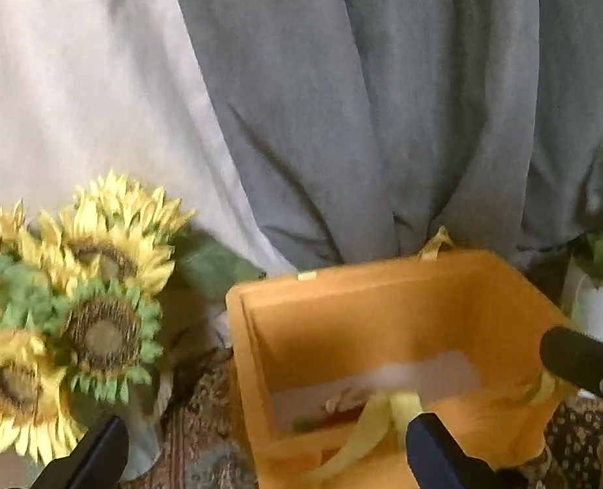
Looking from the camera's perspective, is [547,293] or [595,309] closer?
[595,309]

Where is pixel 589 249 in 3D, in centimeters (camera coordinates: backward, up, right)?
(-35.8, 0.9, 31.6)

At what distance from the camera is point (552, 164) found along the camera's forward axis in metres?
0.43

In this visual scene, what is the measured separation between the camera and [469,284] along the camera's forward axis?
0.42 metres

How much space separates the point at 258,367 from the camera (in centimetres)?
28.3

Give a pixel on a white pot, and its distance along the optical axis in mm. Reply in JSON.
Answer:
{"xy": [601, 308], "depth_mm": 335}

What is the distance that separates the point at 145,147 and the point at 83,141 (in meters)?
0.07

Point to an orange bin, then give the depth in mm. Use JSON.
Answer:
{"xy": [377, 317], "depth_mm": 406}

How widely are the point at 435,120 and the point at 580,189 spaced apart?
0.755ft

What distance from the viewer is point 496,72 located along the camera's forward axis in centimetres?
31.5

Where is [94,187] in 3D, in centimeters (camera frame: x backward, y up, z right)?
(-33.2, 5.9, -18.7)

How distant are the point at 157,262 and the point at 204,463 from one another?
0.22 m

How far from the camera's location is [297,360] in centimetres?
40.5

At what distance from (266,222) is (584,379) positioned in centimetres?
41.2

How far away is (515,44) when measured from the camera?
294 millimetres

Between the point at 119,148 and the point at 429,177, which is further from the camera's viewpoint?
the point at 429,177

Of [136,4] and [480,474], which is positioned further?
[136,4]

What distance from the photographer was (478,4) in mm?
305

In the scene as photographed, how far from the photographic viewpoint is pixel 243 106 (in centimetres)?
38.3
